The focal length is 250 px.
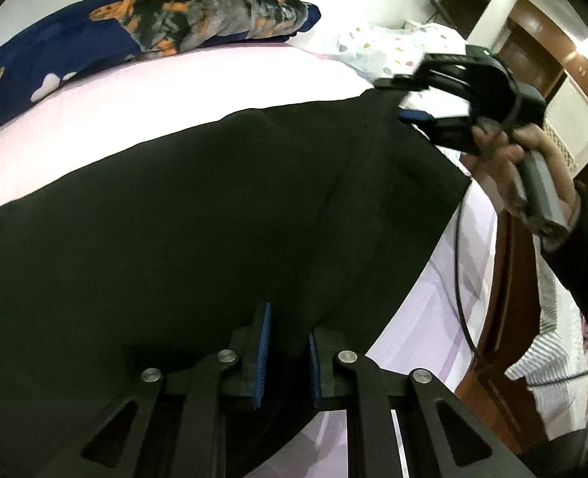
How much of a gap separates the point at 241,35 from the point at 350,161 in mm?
356

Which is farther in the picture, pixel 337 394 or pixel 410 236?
pixel 410 236

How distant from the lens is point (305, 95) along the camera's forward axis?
0.997 feet

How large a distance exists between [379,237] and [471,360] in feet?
0.460

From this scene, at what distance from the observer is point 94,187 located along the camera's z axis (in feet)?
0.401

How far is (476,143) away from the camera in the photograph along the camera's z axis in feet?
0.569

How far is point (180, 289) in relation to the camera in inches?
4.55

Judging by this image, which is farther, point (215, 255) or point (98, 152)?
point (98, 152)

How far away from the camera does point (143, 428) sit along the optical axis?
0.040 meters

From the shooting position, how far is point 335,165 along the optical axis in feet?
0.652

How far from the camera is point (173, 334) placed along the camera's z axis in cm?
10.3

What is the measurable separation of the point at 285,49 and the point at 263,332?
53.4cm

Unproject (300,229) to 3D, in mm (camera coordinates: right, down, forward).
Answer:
(4, -6, 155)

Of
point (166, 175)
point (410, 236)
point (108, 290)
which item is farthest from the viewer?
point (410, 236)

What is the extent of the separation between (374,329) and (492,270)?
21.8 cm

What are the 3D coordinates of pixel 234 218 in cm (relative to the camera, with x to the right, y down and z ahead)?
(-3.6, -1.2, 14.6)

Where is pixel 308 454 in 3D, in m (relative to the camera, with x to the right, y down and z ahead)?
(0.009, 0.113, 0.093)

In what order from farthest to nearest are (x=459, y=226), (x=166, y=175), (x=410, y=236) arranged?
(x=459, y=226) → (x=410, y=236) → (x=166, y=175)

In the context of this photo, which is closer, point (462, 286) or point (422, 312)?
point (422, 312)

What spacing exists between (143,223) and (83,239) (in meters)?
0.042

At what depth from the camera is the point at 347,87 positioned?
37.7cm

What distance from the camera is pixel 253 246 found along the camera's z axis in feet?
0.461

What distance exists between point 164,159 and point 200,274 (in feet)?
0.298
